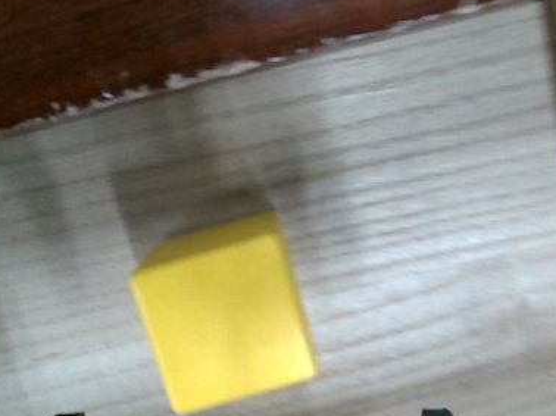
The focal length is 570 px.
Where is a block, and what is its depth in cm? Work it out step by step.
Location: (225, 313)
Opposite edges: (147, 335), (297, 293)
Apparent span = √((297 - 147)² + (335 - 293)²) = 156 px
Actual span ≈ 4.8 cm
Distance from the camera = focal length × actual span / apparent span = 570 × 4.8 / 156 = 17.5 cm
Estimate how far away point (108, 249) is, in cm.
21.9
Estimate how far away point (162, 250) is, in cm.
19.7
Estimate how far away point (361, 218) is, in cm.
22.1
